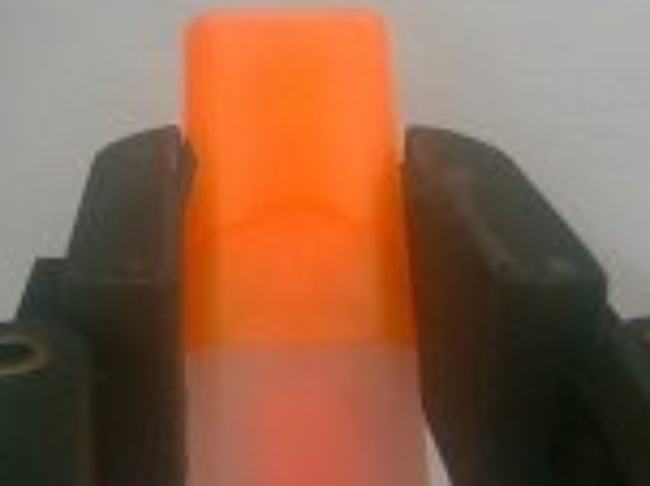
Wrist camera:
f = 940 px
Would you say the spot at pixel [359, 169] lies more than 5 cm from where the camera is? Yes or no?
Yes

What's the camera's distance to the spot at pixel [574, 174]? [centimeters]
21.1 cm

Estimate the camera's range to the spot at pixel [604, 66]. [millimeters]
226 mm

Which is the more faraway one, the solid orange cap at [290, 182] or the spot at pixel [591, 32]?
The spot at pixel [591, 32]

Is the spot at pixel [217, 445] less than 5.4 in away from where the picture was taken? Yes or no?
Yes

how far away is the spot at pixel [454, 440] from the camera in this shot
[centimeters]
8.3 cm

